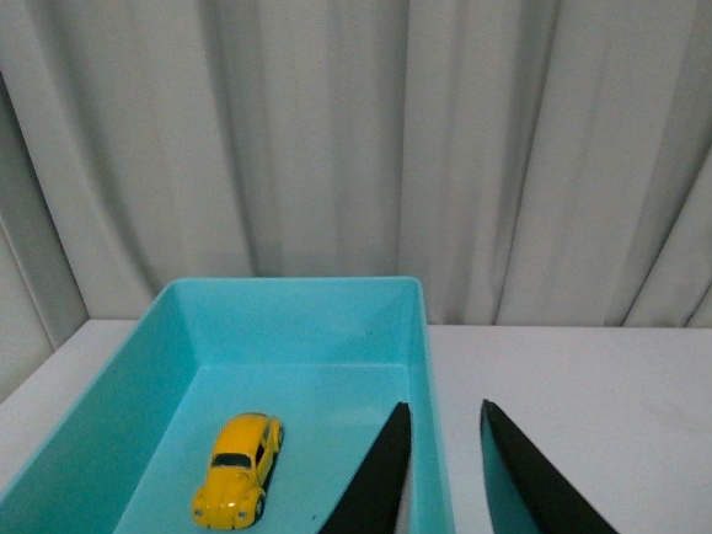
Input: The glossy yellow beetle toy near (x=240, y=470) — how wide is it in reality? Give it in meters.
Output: 0.043 m
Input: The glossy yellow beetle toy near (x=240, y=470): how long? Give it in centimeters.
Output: I'd say 8.9 cm.
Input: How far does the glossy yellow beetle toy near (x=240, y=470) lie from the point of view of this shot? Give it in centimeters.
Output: Roughly 36.2 cm from the viewpoint.
